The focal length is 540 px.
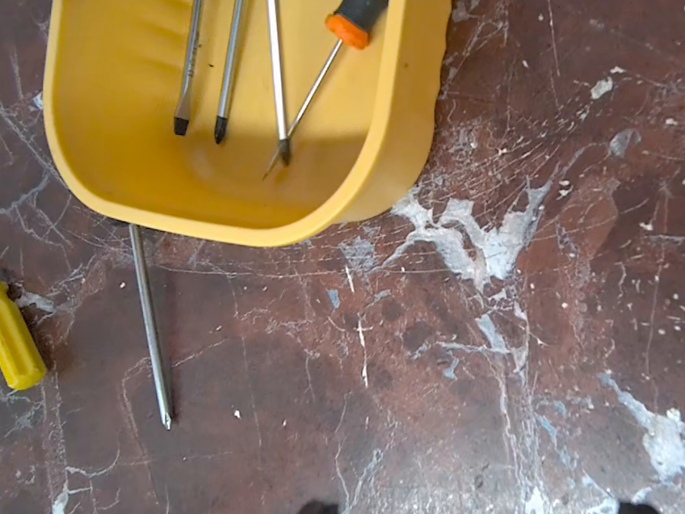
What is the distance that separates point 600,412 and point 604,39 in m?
0.14

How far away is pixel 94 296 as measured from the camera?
349mm

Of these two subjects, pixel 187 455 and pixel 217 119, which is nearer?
pixel 217 119

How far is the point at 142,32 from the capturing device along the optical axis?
0.28 m

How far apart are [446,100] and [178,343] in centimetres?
18.4

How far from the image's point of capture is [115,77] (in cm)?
27.4

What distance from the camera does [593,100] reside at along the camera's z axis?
19.6cm

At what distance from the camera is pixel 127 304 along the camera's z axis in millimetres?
336

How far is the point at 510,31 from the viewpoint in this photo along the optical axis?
0.21 metres

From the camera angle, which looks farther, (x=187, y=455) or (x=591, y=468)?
(x=187, y=455)

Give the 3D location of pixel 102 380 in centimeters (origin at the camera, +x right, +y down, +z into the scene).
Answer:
(-12.5, 6.1, 34.7)

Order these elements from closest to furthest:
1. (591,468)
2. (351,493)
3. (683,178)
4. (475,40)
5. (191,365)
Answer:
(683,178), (591,468), (475,40), (351,493), (191,365)

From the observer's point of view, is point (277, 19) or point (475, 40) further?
point (277, 19)

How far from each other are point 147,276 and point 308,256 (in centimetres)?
10.3

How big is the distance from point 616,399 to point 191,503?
22.1cm

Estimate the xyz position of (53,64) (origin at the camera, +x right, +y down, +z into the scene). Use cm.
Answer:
(-11.5, -7.6, 25.6)

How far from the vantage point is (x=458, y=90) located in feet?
0.75

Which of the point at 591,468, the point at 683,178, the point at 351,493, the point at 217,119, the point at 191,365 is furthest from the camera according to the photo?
the point at 191,365

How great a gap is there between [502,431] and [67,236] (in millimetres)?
271

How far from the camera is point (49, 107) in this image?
258mm

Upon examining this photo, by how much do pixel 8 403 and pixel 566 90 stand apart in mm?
365

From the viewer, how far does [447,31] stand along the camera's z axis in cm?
23.0

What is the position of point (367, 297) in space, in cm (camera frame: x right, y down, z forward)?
(1.4, 1.6, 25.4)
